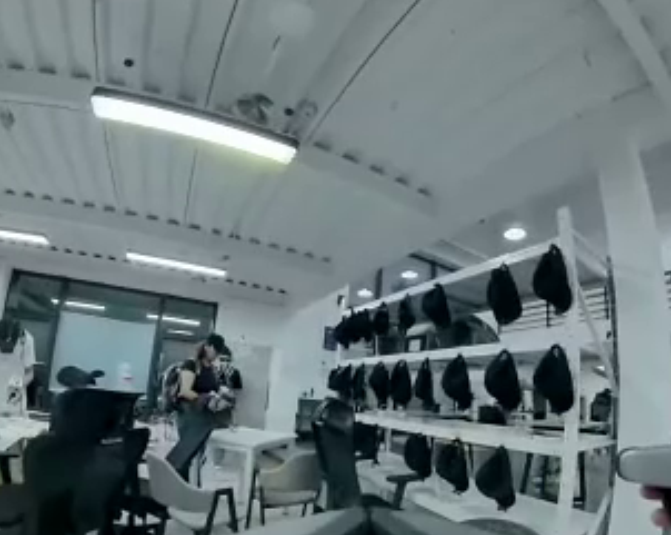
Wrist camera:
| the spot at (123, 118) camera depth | 173.8cm. |
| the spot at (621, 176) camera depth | 149.8cm. |
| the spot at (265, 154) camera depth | 204.7cm. |
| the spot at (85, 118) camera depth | 219.8cm. |
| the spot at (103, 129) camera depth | 233.2cm. |
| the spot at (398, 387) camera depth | 185.6cm. |
